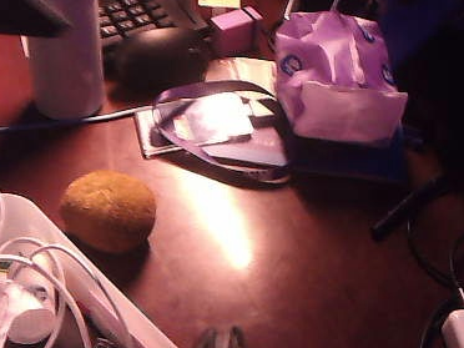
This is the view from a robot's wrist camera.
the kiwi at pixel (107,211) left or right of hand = left
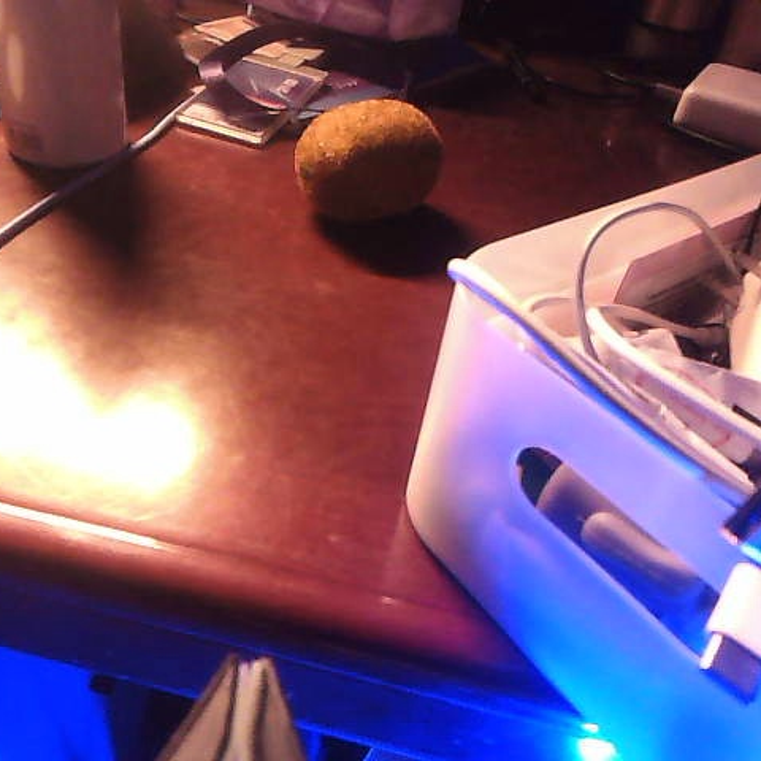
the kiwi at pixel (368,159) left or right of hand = right
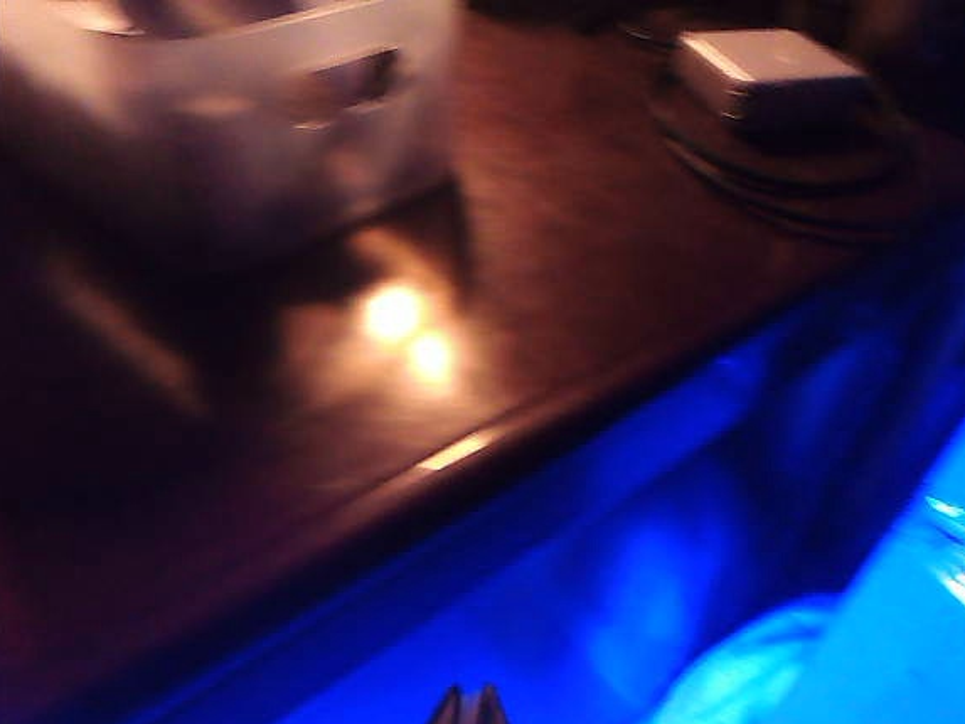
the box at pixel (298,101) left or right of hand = left
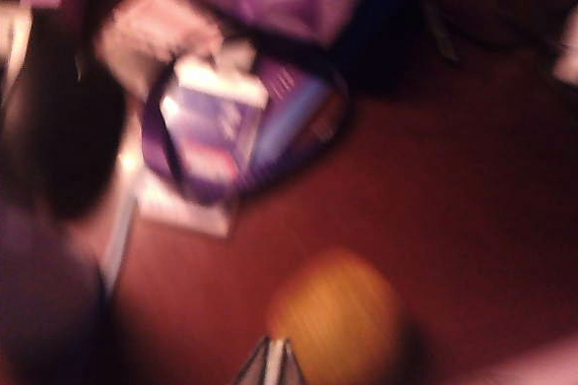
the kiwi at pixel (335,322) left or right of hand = right
